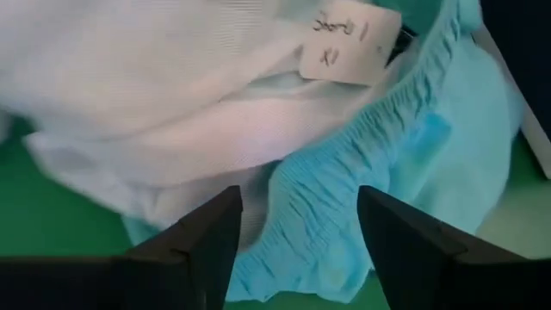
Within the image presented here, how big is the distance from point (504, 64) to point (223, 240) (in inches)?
14.71

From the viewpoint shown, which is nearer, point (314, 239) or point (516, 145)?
point (314, 239)

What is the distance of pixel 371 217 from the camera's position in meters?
0.095

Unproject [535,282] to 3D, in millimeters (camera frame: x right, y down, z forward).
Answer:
(39, 19, 42)

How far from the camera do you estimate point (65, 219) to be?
0.425 feet

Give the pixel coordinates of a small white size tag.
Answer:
(349, 39)

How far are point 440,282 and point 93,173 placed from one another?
14.8cm

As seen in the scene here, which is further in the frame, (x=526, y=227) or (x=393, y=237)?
(x=526, y=227)

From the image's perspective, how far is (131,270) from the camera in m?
0.037

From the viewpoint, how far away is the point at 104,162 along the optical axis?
13.6 centimetres

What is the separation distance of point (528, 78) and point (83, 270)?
1.290 ft

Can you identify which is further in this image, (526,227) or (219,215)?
(526,227)

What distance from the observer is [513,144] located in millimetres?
298

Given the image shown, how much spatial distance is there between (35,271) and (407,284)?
0.263 feet

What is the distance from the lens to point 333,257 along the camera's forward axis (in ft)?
0.492

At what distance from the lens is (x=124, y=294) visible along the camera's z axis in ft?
0.119

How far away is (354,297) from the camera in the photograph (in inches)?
6.54

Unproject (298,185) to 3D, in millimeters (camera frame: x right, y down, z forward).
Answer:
(12, 15, 140)
